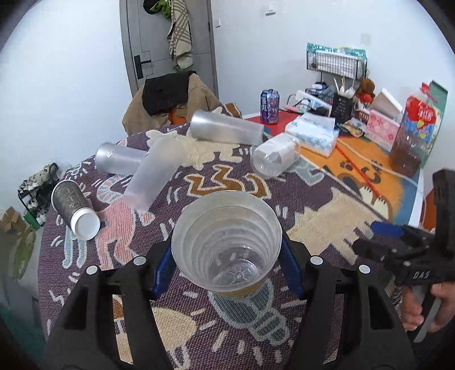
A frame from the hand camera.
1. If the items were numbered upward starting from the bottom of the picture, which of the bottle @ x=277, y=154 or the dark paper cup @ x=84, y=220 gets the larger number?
the bottle
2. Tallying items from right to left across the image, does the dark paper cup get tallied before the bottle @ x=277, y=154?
no
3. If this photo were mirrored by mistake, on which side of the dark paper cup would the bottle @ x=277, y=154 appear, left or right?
left
